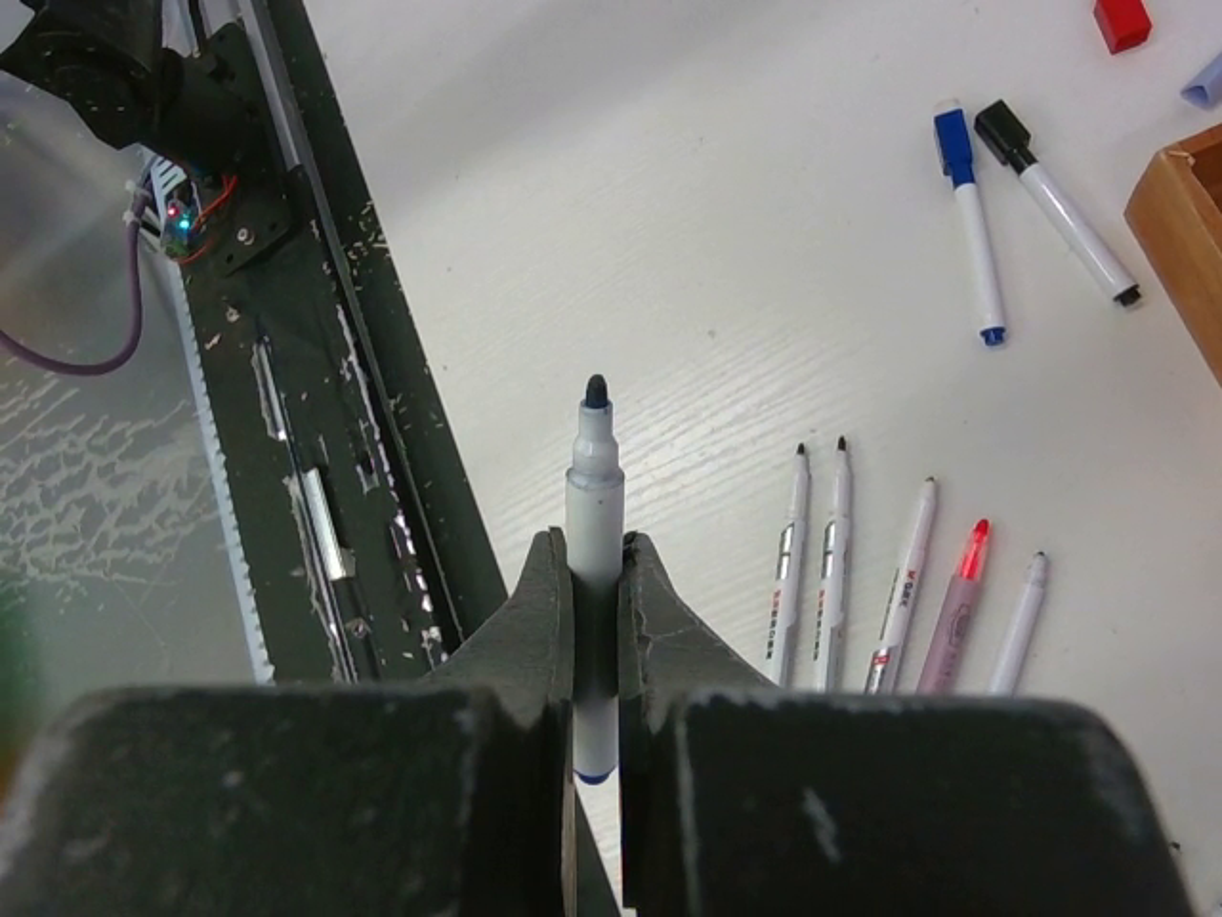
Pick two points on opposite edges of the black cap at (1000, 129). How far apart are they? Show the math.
True span ≈ 3.2 cm
Endpoints: (983, 108), (1029, 165)
Apparent span = √((1029 - 983)² + (165 - 108)²) = 73 px
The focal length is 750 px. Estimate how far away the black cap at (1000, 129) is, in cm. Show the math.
Depth = focal length × true span / apparent span = 750 × 3.2 / 73 = 32.9 cm
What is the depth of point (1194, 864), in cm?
25.9
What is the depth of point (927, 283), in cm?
32.8
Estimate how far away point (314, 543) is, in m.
0.43
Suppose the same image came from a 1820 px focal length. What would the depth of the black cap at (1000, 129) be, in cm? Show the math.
Depth = focal length × true span / apparent span = 1820 × 3.2 / 73 = 79.8 cm
